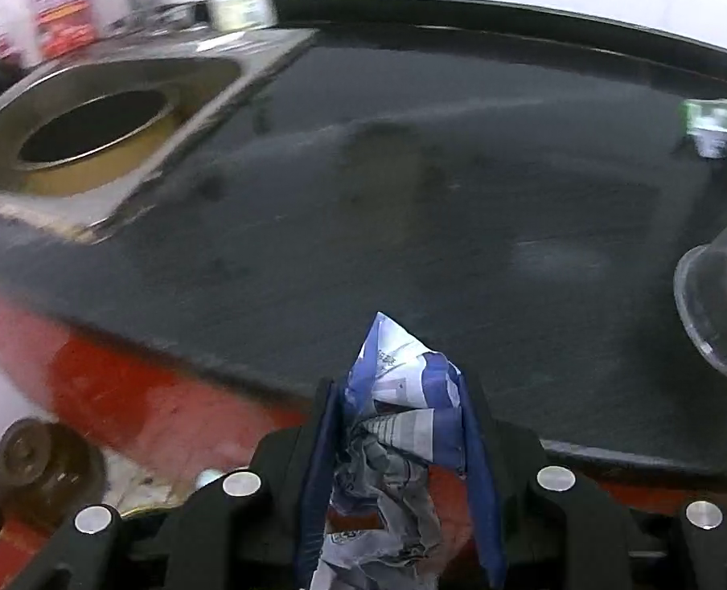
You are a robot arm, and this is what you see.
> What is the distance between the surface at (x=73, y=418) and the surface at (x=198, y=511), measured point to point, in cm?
93.3 centimeters
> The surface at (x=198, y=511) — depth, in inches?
2.9 inches
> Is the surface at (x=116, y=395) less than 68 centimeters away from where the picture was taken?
Yes
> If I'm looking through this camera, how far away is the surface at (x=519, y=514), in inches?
2.9 inches
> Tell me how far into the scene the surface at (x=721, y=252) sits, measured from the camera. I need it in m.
0.136 meters
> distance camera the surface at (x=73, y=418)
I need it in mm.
813 millimeters
